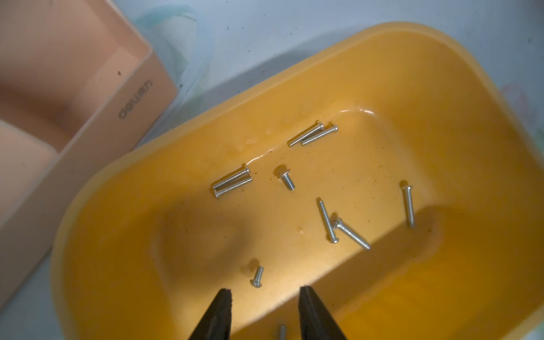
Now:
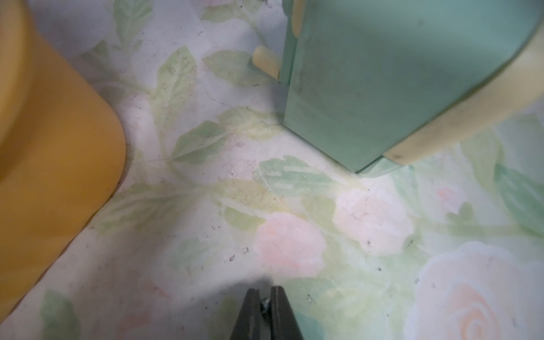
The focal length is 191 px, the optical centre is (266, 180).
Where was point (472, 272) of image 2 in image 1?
out of view
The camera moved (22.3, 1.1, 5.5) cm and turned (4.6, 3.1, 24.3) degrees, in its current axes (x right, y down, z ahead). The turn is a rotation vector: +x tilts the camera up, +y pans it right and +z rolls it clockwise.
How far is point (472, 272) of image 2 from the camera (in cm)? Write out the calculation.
Match in image 1: out of view, so can't triangulate
Depth ≈ 10.5 cm
